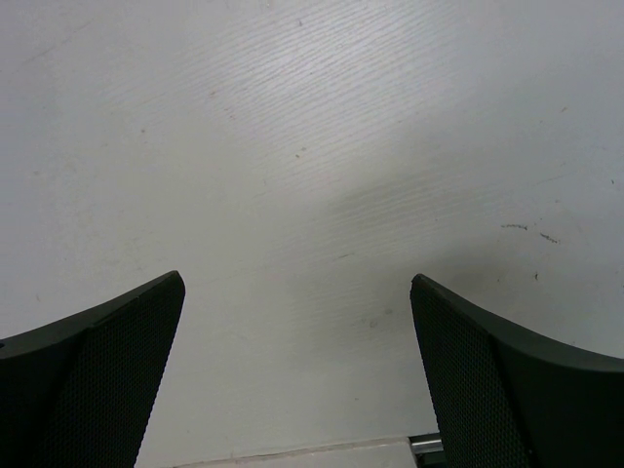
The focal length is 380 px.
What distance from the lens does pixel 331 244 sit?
0.278 meters

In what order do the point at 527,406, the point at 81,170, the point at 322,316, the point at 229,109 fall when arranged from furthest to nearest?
1. the point at 81,170
2. the point at 322,316
3. the point at 229,109
4. the point at 527,406

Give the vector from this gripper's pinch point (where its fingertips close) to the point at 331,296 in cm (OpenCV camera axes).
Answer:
(2.1, 2.6, 13.9)

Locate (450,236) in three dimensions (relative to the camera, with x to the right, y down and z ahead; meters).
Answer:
(0.093, -0.002, 0.256)

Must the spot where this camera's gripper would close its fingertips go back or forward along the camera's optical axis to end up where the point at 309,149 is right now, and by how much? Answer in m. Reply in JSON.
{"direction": "forward", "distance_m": 0.116}

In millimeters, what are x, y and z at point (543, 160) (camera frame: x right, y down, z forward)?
(141, -49, 231)

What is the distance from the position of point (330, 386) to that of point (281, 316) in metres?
0.070

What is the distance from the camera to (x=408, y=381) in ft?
0.951

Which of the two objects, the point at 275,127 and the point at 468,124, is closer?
the point at 468,124

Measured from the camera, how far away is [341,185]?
0.871ft

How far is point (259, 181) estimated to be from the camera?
11.01 inches

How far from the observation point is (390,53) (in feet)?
0.780

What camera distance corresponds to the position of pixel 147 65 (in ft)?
0.917

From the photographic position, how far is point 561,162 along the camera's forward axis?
22.9 centimetres

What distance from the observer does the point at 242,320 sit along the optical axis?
31.3 cm

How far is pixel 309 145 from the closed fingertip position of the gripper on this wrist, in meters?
0.141

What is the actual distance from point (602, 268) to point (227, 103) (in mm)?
271

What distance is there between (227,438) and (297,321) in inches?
5.67

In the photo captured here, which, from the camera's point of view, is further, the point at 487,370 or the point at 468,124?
the point at 468,124

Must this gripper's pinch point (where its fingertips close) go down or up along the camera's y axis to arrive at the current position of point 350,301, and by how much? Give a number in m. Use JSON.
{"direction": "down", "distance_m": 0.030}

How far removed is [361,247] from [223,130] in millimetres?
131

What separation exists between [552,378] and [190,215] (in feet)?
0.912

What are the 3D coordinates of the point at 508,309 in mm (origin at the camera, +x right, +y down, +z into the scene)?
(134, 47, 258)

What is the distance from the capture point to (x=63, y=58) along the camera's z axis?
29.6cm

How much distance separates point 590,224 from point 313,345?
0.206 m

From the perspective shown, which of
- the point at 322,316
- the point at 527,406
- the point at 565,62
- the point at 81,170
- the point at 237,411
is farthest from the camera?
the point at 237,411

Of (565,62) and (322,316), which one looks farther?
(322,316)
